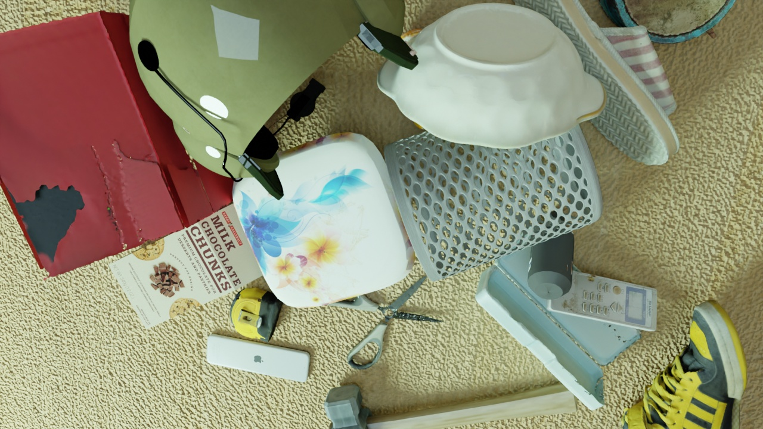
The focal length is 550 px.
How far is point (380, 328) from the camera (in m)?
0.71
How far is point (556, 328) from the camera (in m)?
0.61
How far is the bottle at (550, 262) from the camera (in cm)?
61.0
